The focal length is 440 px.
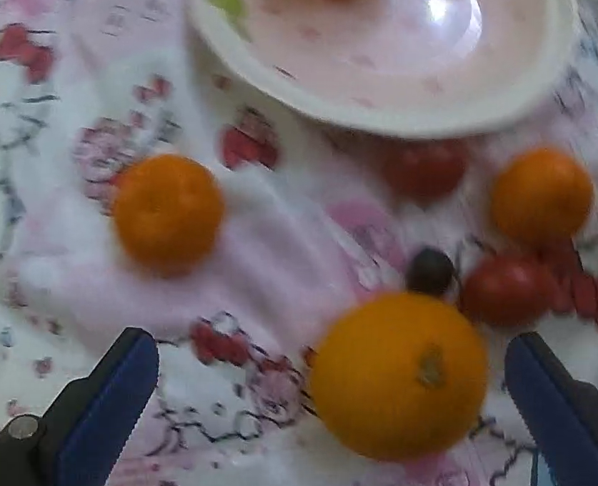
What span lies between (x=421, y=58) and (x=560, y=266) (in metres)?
0.120

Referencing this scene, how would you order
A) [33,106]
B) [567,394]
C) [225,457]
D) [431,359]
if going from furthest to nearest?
[33,106] → [225,457] → [431,359] → [567,394]

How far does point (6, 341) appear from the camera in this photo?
16.1 centimetres

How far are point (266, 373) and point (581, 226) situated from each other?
0.466ft

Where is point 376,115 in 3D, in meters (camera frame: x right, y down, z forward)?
(0.030, -0.050, 0.166)

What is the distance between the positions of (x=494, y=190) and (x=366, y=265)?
6.2 cm

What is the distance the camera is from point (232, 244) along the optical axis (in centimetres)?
17.8

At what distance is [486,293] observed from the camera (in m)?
0.159

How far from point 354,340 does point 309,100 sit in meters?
0.094

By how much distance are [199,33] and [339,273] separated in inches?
5.13

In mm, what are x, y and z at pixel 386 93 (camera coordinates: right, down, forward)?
(39, -68, 190)

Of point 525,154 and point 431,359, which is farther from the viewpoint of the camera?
point 525,154

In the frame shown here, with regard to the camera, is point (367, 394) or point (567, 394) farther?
point (367, 394)

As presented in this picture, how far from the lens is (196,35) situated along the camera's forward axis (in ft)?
0.626

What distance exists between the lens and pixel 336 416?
0.137 m

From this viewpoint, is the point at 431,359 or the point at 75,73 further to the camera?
the point at 75,73

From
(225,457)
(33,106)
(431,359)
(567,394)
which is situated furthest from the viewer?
(33,106)

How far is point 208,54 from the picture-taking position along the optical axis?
0.191 metres

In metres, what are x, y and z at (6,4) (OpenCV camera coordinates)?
(-0.177, -0.135, 0.189)

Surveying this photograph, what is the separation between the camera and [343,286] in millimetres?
177

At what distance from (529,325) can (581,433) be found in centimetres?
11.1

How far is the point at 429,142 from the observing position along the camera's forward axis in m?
0.170

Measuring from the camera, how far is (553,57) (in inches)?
6.65
